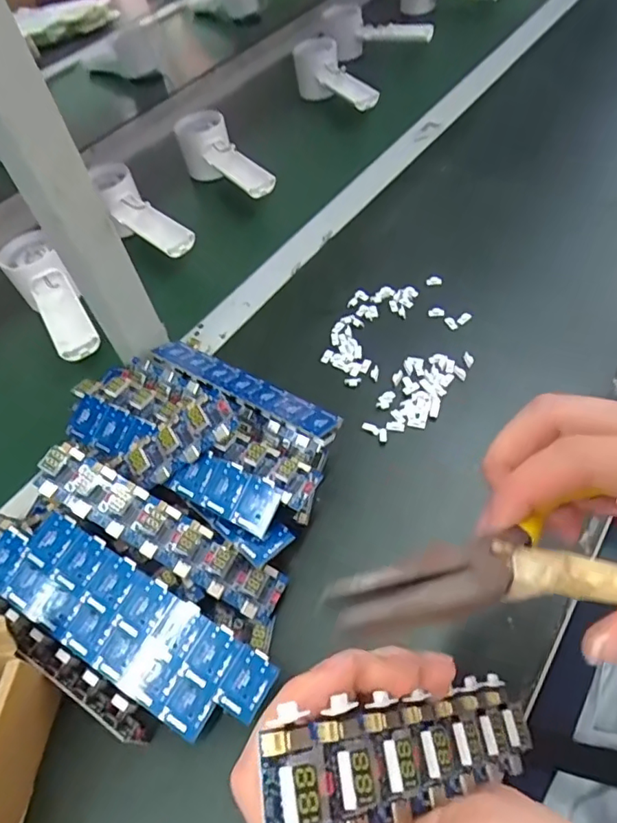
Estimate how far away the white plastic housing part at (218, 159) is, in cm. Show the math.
Edges: (186, 115), (258, 199)
Physical size ≈ 12.1 cm
Size in the image = √((258 - 186)² + (199 - 115)²) = 111 px
Focal length ≈ 540 px
Depth = focal length × physical size / size in the image = 540 × 12.1 / 111 = 58.9 cm
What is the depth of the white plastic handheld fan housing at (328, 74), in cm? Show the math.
Edges: (303, 41), (363, 112)
Physical size ≈ 12.0 cm
Size in the image = √((363 - 303)² + (112 - 41)²) = 93 px
Depth = focal length × physical size / size in the image = 540 × 12.0 / 93 = 69.7 cm
